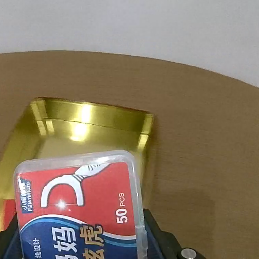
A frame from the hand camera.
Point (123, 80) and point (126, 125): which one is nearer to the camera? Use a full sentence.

Of point (123, 80) and point (126, 125), the shallower in depth is point (126, 125).

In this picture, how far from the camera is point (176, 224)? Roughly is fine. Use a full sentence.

The distance between the lens and point (176, 224) is 240 millimetres.

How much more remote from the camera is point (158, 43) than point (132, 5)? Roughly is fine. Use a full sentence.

The camera's distance to point (158, 43) is greater than its distance to point (132, 5) by 63 millimetres.

